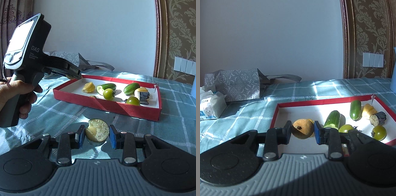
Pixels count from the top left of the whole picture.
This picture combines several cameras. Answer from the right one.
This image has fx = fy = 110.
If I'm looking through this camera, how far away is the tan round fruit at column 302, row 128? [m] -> 0.132 m
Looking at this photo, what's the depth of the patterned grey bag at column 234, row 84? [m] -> 0.407 m
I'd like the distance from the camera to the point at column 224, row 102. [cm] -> 37.7 cm
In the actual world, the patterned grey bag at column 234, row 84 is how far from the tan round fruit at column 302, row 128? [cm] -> 39.3 cm
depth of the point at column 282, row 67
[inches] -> 26.5 in
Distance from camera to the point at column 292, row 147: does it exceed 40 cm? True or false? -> False
